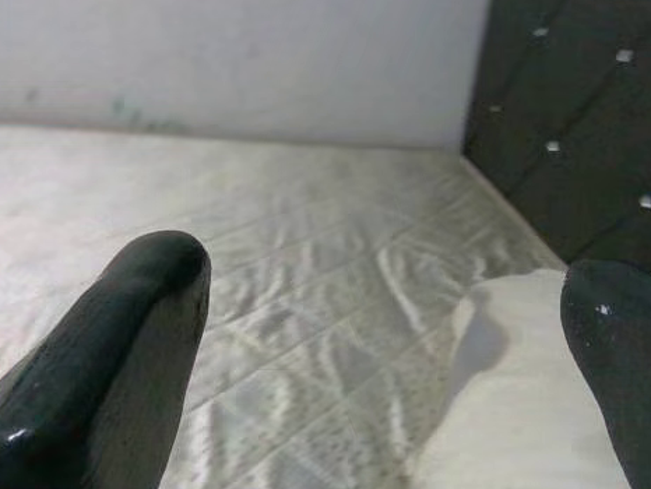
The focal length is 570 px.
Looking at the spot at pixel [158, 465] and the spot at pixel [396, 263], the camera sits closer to the spot at pixel [158, 465].
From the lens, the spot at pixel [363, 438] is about fifty-nine centimetres away.
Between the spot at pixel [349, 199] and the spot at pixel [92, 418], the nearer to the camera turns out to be the spot at pixel [92, 418].
